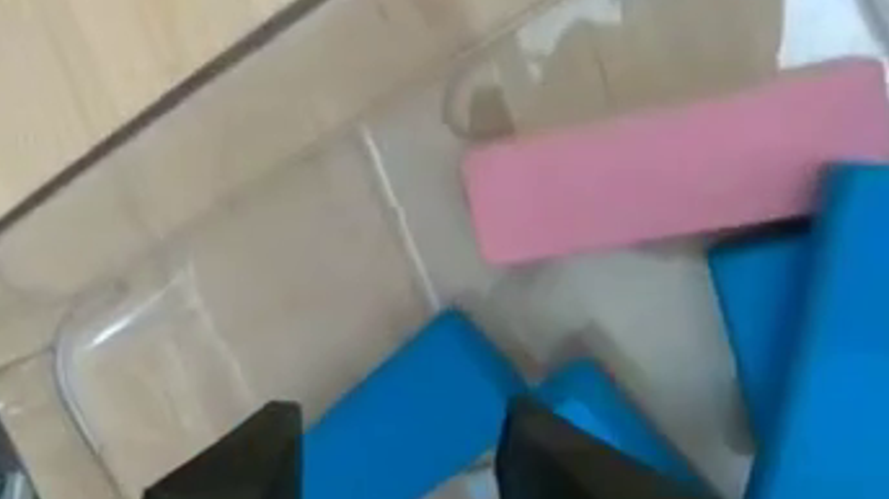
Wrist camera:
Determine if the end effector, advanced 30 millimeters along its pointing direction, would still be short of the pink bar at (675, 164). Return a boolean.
True
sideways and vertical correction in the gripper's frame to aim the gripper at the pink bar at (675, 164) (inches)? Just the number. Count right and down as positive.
2.1, -0.8
